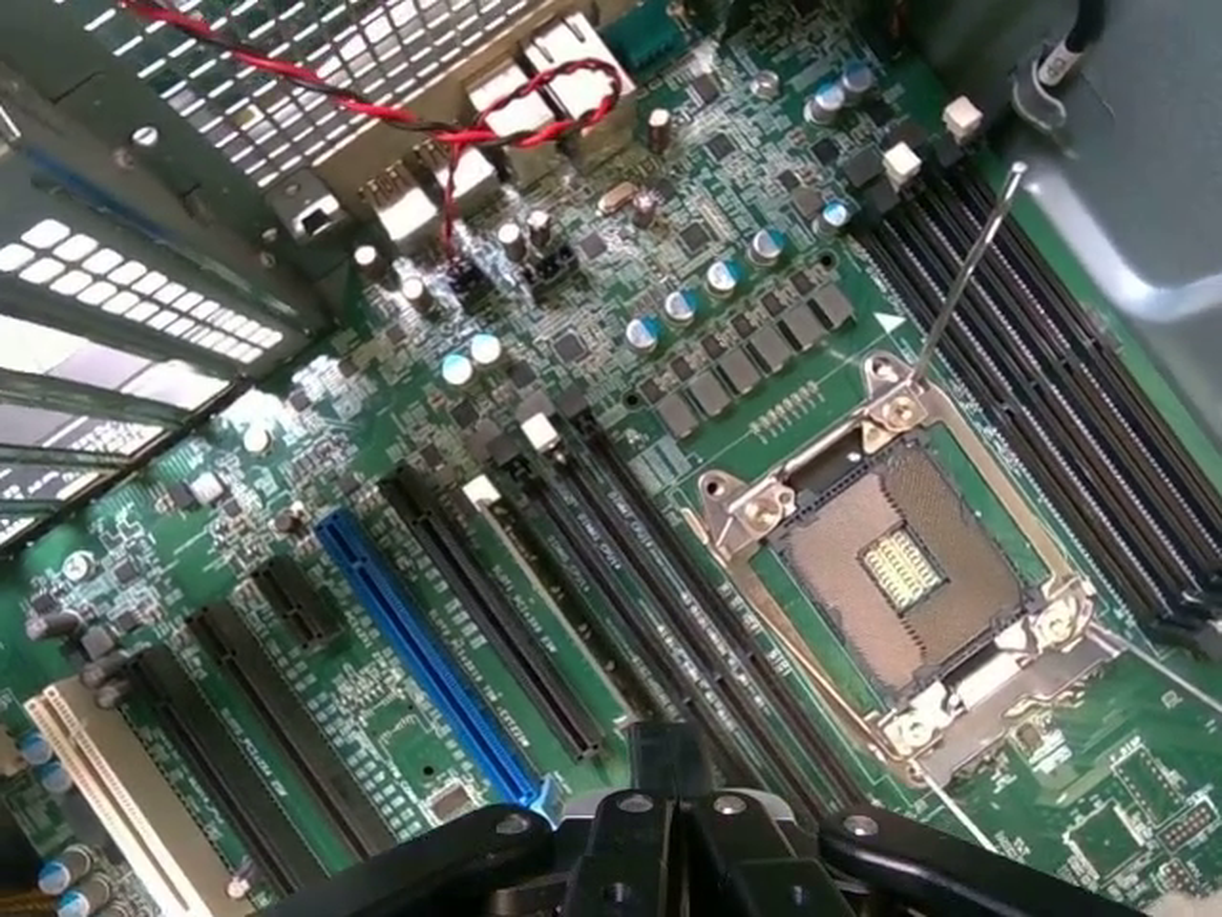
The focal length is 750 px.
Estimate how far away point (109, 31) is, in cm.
11.3
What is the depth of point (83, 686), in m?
0.190
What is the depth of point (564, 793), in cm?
20.1
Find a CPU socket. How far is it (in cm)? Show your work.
Pixel: (892, 575)
Edges: (788, 654), (1017, 488)
Size in the image = sqrt((1017 - 788)^2 + (654 - 488)^2) = 283 px
Physical size ≈ 7.8 cm
Depth = focal length * physical size / size in the image = 750 * 7.8 / 283 = 20.7 cm
